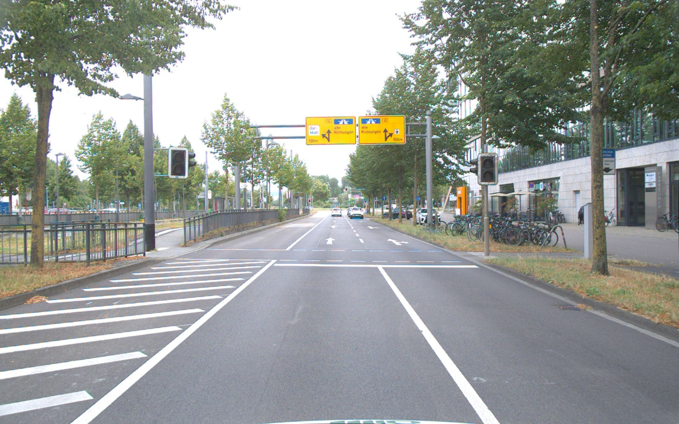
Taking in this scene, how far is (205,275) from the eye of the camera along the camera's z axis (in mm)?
12822

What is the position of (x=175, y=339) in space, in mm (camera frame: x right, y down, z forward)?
(-1982, 1456, 6671)

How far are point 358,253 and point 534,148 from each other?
316 inches

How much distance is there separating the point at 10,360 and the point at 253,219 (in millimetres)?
32225

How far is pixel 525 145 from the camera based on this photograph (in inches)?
878

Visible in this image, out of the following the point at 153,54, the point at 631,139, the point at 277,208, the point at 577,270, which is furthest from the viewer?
the point at 277,208

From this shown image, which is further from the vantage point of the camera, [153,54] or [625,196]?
[625,196]

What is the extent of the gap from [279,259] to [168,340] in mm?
9962

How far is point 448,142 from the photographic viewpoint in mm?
41709

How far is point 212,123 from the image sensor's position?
31.6 metres

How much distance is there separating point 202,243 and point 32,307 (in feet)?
44.2

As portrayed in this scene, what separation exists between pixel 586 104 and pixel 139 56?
10871mm

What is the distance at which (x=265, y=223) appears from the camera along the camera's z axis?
42.5 meters

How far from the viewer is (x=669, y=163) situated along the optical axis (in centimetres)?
3237

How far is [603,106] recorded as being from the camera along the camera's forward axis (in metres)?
14.9

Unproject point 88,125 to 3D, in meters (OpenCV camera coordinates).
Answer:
(-18.45, -5.65, 41.00)

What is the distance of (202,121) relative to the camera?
3189cm

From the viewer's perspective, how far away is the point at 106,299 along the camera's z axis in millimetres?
9415

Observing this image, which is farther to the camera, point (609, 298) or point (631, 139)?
point (631, 139)

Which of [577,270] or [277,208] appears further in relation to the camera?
[277,208]

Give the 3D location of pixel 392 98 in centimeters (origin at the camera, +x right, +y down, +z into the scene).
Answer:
(354, -787, 4257)

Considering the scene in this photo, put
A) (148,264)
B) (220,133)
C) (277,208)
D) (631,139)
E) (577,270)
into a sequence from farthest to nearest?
(277,208), (631,139), (220,133), (148,264), (577,270)

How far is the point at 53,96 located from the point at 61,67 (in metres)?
2.98
